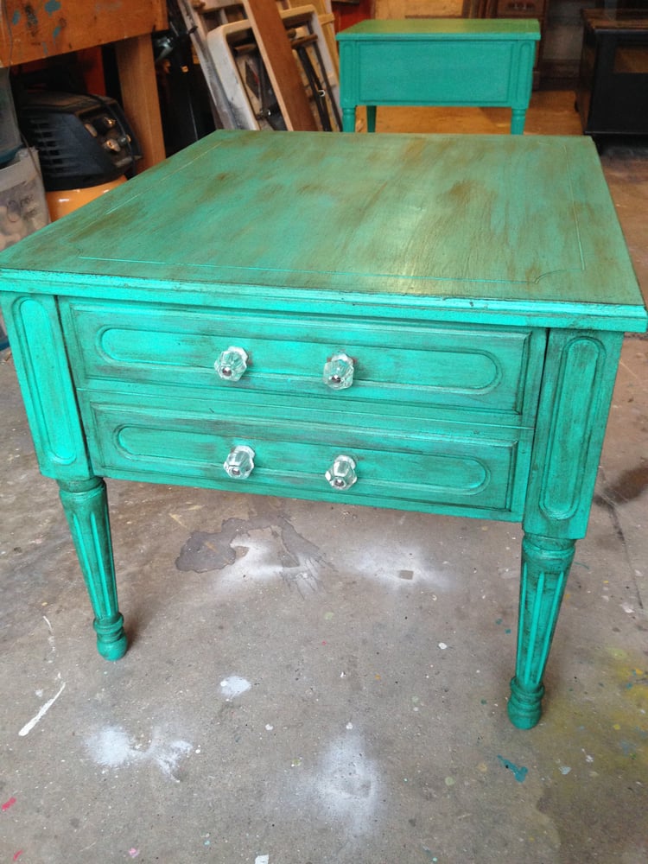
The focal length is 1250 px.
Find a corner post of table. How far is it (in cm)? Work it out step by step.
Position in the image: (560, 496)
Endpoints: (522, 727), (587, 330)
Apparent size = sqrt((587 - 522)^2 + (727 - 330)^2) = 402 px
True size ≈ 42.2 cm
Distance = focal length * true size / apparent size = 1250 * 42.2 / 402 = 131.2 cm
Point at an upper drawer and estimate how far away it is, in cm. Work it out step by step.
Position in the image: (304, 356)
Endpoints: (69, 342), (539, 373)
Apparent size = sqrt((539 - 69)^2 + (373 - 342)^2) = 471 px
True size ≈ 49.1 cm
Distance = focal length * true size / apparent size = 1250 * 49.1 / 471 = 130.3 cm
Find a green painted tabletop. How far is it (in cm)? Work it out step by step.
Position in the image: (444, 28)
Endpoints: (337, 35), (539, 27)
Apparent size = sqrt((539 - 337)^2 + (35 - 27)^2) = 202 px
True size ≈ 48.7 cm
Distance = focal length * true size / apparent size = 1250 * 48.7 / 202 = 301.4 cm
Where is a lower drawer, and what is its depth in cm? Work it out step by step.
Position in the image: (316, 460)
Endpoints: (92, 439), (524, 477)
Apparent size = sqrt((524 - 92)^2 + (477 - 439)^2) = 434 px
True size ≈ 47.7 cm
Distance = focal length * true size / apparent size = 1250 * 47.7 / 434 = 137.4 cm
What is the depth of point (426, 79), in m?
2.997
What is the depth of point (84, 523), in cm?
149.4
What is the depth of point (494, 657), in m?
1.623
